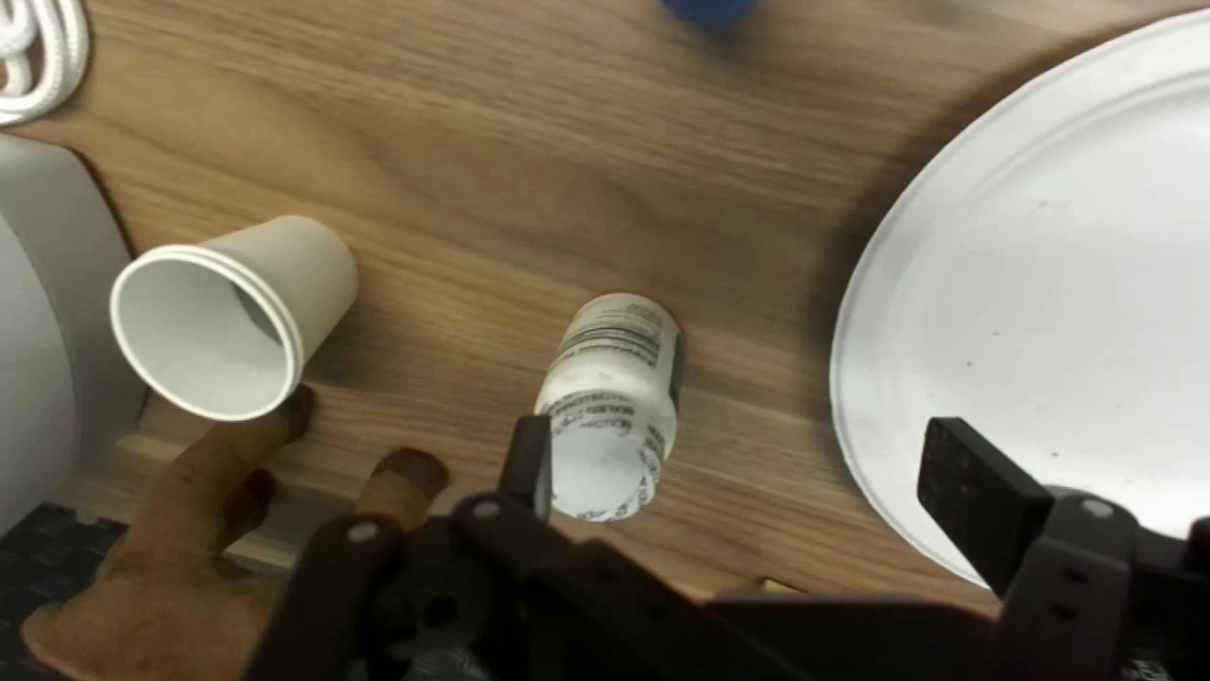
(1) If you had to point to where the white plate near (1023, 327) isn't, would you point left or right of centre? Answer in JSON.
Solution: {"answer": "left"}
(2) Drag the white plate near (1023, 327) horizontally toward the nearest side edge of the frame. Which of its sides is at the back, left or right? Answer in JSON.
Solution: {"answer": "left"}
